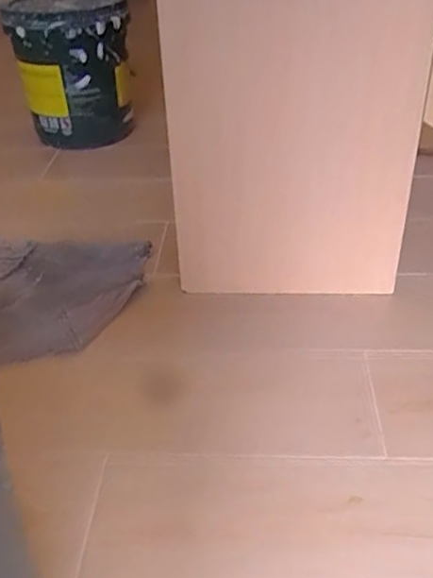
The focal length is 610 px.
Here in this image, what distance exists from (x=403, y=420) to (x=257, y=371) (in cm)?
22.4

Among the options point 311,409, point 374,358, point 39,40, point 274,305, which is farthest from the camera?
point 39,40

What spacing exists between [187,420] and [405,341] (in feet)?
1.15

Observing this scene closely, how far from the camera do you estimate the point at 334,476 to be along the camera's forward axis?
0.73 metres

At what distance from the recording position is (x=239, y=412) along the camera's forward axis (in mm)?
840

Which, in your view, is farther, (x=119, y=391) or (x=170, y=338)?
(x=170, y=338)

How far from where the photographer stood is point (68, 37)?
1.47 m

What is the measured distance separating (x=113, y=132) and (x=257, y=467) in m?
1.14

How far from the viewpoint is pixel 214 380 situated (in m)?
0.91

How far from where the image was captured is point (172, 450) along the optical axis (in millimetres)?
785

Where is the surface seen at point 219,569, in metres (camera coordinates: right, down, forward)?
(0.003, 0.299, 0.639)

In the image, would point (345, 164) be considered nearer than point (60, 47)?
Yes

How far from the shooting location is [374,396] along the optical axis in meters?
0.83

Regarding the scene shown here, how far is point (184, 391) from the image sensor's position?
0.89m

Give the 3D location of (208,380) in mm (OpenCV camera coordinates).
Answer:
(-11, 136, 911)

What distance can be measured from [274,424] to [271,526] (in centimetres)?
15.3

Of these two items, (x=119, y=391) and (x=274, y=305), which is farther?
(x=274, y=305)

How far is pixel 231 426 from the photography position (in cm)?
81.1

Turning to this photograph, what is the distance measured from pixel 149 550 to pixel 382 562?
0.822 ft

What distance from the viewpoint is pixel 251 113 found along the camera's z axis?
1.00 m

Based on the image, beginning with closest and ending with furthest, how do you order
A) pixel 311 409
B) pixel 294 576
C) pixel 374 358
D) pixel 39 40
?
pixel 294 576 → pixel 311 409 → pixel 374 358 → pixel 39 40

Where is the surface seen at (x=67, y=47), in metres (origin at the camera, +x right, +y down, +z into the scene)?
(-0.349, -0.562, 1.468)

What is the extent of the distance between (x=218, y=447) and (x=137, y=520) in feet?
0.48
